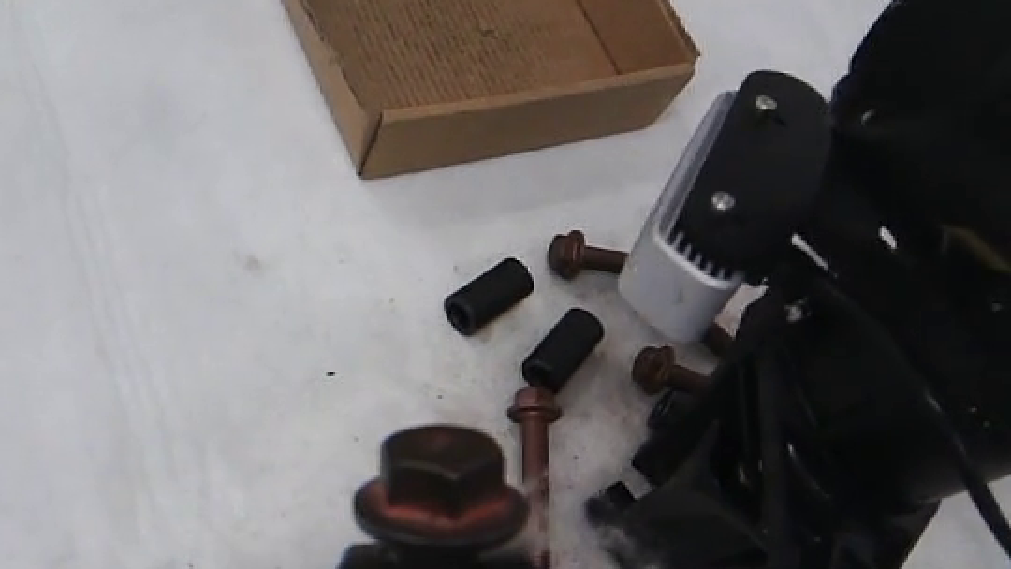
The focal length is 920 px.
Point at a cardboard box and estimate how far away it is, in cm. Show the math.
Location: (478, 45)
Endpoints: (309, 65), (695, 65)
Span in pixels = 695 - 309 = 386 px
Physical span ≈ 16.9 cm
Distance = focal length · physical span / span in pixels = 920 · 16.9 / 386 = 40.3 cm
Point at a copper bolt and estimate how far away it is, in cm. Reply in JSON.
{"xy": [440, 493], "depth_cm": 10.5}
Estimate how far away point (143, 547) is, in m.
0.301
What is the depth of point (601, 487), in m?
0.349
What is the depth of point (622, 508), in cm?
33.0
